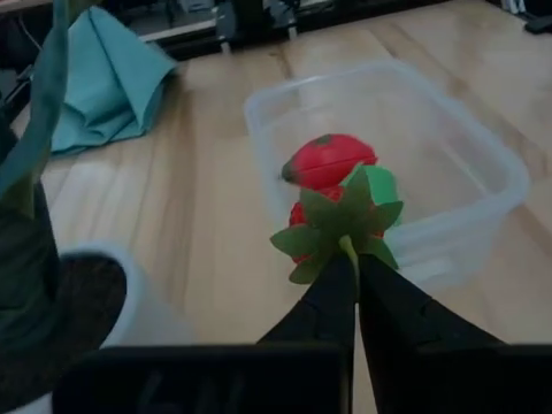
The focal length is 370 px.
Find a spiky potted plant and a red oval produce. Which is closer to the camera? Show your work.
Spiky potted plant: pixel (47, 305), depth: about 15.9 cm
Red oval produce: pixel (326, 159), depth: about 27.3 cm
Compare the depths: 15.9 < 27.3
Closer: spiky potted plant
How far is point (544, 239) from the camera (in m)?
0.252
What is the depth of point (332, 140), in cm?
28.2
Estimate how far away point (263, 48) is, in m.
0.577
